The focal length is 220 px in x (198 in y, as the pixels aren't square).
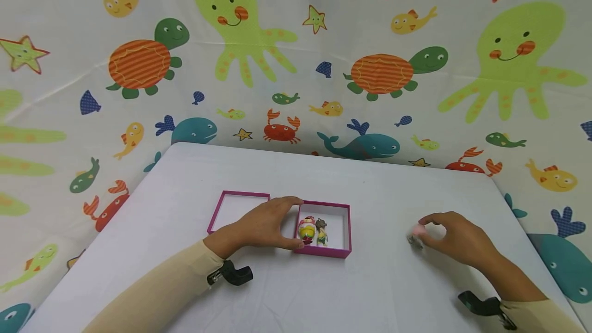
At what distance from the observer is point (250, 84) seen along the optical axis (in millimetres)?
638

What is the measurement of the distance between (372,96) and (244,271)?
55.5cm

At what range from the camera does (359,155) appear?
31.31 inches

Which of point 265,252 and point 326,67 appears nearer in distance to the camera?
point 265,252

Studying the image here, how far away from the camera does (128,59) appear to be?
48.4cm

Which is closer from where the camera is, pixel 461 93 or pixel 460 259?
pixel 460 259

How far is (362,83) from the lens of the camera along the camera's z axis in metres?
0.568

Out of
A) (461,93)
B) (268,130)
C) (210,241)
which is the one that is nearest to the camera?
(210,241)

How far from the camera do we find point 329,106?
0.667 metres

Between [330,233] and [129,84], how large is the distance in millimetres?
616

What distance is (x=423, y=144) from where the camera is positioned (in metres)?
0.665

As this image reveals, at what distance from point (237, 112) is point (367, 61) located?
42.2 centimetres

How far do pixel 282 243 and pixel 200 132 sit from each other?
21.08 inches

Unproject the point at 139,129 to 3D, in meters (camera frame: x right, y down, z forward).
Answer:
(-0.424, -0.111, 0.568)

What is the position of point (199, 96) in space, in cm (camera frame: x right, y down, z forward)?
(-30.3, -23.2, 64.3)

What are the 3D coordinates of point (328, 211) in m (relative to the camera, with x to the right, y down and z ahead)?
(0.068, 0.125, 0.546)

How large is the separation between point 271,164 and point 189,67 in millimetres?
364

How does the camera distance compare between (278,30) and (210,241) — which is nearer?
(210,241)

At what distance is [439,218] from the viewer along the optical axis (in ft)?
1.439

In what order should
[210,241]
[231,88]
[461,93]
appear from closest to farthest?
[210,241]
[461,93]
[231,88]

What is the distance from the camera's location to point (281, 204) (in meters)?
0.450

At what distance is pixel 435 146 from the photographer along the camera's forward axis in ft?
2.149

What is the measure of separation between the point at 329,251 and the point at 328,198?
16.1 cm
